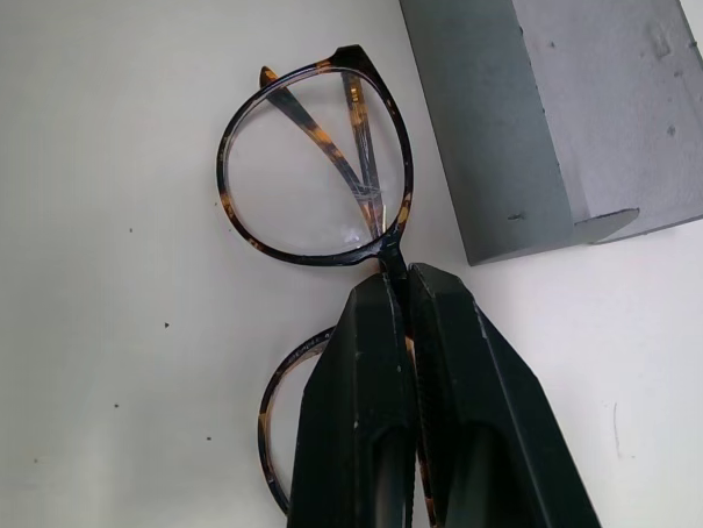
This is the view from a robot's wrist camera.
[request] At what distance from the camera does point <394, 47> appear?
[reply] 138 millimetres
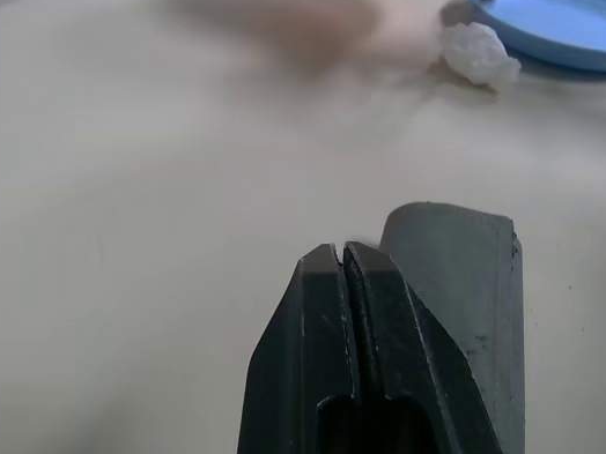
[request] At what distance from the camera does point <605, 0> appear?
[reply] 446 millimetres
